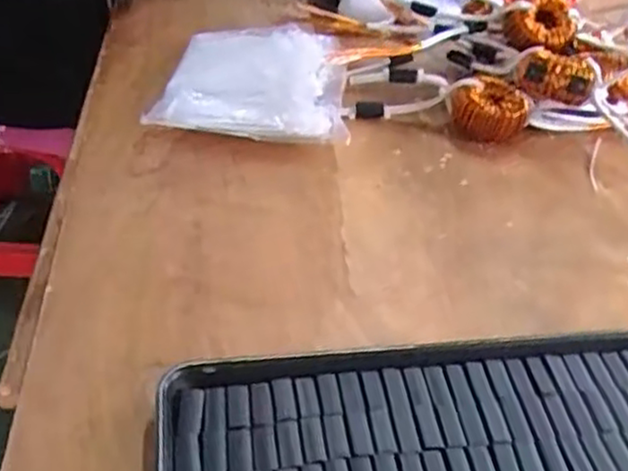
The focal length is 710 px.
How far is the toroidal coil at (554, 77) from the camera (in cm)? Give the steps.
Endpoints: (516, 68), (593, 86)
True span ≈ 8.5 cm
Span in the image = sqrt((593 - 516)^2 + (86 - 68)^2) = 79 px
Depth = focal length * true span / span in the image = 710 * 8.5 / 79 = 76.4 cm
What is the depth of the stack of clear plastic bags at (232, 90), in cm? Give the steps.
Endpoints: (140, 121), (344, 121)
True span ≈ 23.4 cm
Span in the image = 344 - 140 = 204 px
Depth = focal length * true span / span in the image = 710 * 23.4 / 204 = 81.4 cm
